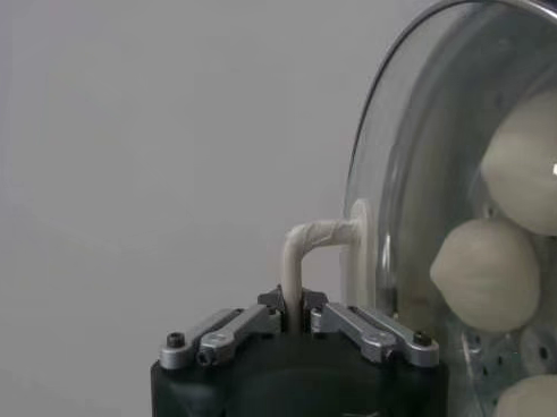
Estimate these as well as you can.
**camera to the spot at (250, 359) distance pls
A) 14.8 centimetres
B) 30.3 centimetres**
A) 14.8 centimetres

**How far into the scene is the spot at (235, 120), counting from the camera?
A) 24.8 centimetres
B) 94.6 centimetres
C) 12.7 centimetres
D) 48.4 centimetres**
D) 48.4 centimetres

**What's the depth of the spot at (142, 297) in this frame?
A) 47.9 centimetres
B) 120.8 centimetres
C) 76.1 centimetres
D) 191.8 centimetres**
A) 47.9 centimetres

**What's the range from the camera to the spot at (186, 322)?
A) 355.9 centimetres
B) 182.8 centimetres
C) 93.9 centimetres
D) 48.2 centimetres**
D) 48.2 centimetres

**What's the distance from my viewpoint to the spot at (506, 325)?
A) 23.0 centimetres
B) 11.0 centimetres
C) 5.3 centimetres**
A) 23.0 centimetres

